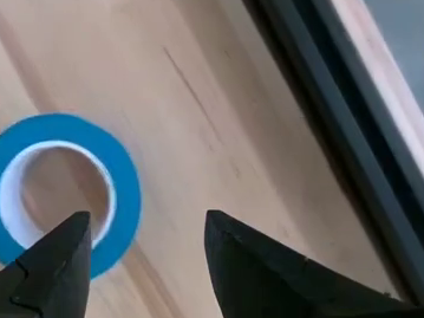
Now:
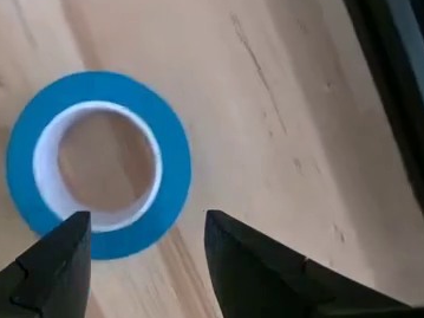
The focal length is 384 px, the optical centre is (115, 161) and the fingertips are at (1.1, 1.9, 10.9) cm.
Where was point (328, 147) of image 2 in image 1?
[262, 154]
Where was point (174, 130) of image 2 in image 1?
[121, 158]
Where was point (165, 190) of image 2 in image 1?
[121, 212]
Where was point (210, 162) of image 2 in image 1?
[159, 180]
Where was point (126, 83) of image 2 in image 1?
[76, 122]
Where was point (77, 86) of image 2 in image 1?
[33, 128]
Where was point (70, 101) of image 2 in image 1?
[27, 142]
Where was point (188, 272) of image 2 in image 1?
[153, 281]
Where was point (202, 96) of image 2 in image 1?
[145, 123]
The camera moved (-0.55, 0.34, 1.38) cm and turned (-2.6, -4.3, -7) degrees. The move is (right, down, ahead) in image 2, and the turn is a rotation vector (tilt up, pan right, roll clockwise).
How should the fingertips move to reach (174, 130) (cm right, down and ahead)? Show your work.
In image 1: (121, 158)
Lens distortion: small
With the camera's turn undone = (121, 158) rotated by (2.6, 4.3, 7) degrees = (151, 143)
Shift in x = 151 - 174 = -23 px
Pixels from centre = 151 - 115 = 36 px
Depth = (focal length * move right - pixels from centre * move ahead) / shift = (384 * (-0.55) - 36 * 1.38) / (-23) = (-211.2 - 49.68) / (-23) = -260.88 / (-23) = 11.3 cm
Right of the camera = (x - centre x) * depth / focal length = (174 - 115) * 11.3 / 384 = 1.7 cm
Down from the camera = (y - centre y) * depth / focal length = (130 - 161) * 11.3 / 384 = -0.9 cm
Offset = (right, down, depth) - fingertips = (1.7, -0.9, 11.3) - (1.1, 1.9, 10.9) = (0.6, -2.8, 0.4) cm
Between the fingers? no
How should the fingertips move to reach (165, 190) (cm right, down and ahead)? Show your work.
In image 1: (121, 212)
Lens distortion: small
With the camera's turn undone = (121, 212) rotated by (2.6, 4.3, 7) degrees = (145, 197)
Shift in x = 145 - 165 = -20 px
Pixels from centre = 145 - 115 = 30 px
Depth = (focal length * move right - pixels from centre * move ahead) / shift = (384 * (-0.55) - 30 * 1.38) / (-20) = (-211.2 - 41.4) / (-20) = -252.6 / (-20) = 12.6 cm
Right of the camera = (x - centre x) * depth / focal length = (165 - 115) * 12.6 / 384 = 1.6 cm
Down from the camera = (y - centre y) * depth / focal length = (190 - 161) * 12.6 / 384 = 1.0 cm
Offset = (right, down, depth) - fingertips = (1.6, 1.0, 12.6) - (1.1, 1.9, 10.9) = (0.5, -0.9, 1.7) cm
Between the fingers? no
